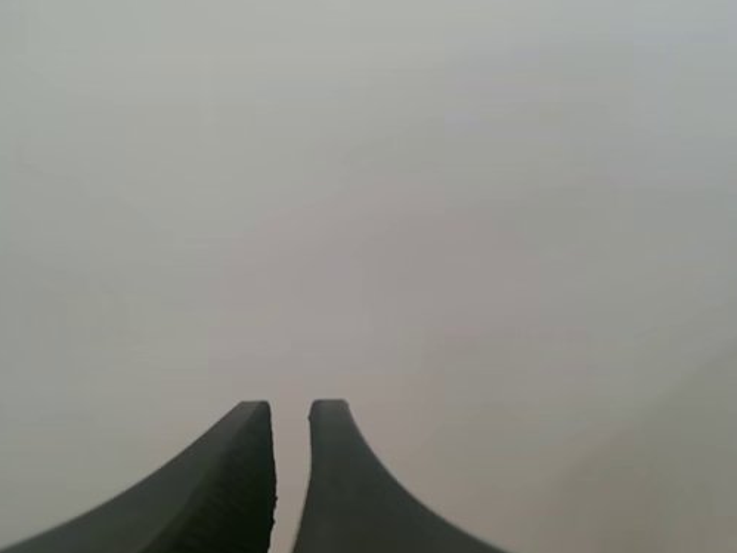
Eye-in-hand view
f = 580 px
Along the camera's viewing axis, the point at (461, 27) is 372 mm out.
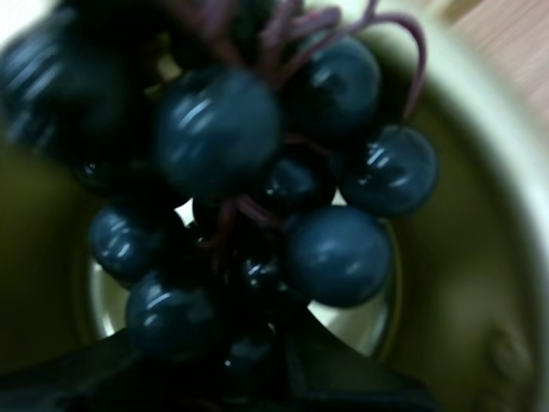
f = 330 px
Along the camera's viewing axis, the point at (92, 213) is 138 mm out.
